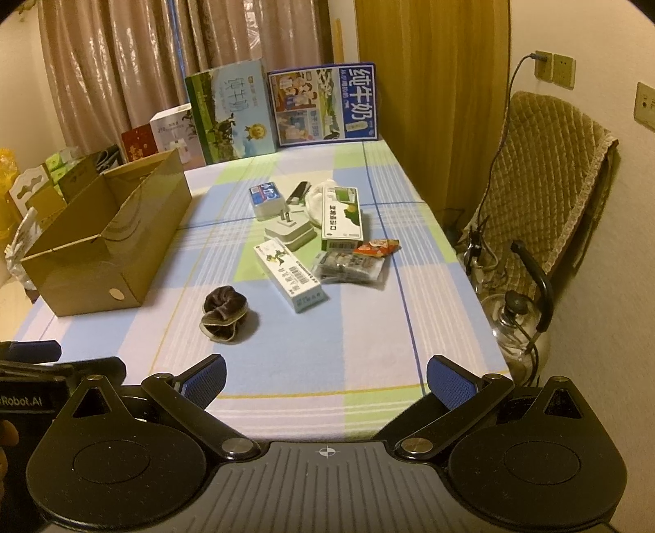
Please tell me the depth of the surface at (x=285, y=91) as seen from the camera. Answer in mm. Depth: 694 mm.
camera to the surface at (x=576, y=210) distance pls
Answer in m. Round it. Approximately 0.52 m.
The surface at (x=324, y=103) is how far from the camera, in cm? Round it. I'd estimate 72 cm.
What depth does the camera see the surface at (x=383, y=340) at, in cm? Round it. The camera is 32 cm from the surface at (x=383, y=340).
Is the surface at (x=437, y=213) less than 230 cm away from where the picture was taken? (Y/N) Y
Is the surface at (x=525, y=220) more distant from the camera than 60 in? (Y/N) N
